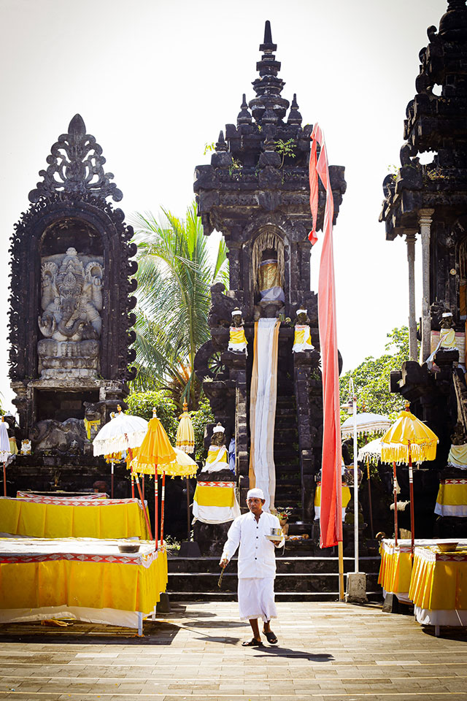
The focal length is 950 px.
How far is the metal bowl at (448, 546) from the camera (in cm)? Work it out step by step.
Edge pixels: (437, 546), (457, 544)
Real size ≈ 22.4 cm
Size in the image = √((457 − 437)² + (546 − 544)²) = 20 px
Depth = focal length × real size ÷ size in the image = 950 × 22.4 ÷ 20 = 1064.0 cm
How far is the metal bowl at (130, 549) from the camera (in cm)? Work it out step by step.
Edge pixels: (117, 546), (140, 546)
Real size ≈ 24.0 cm
Size in the image = 140 − 117 = 23 px
Depth = focal length × real size ÷ size in the image = 950 × 24.0 ÷ 23 = 991.3 cm
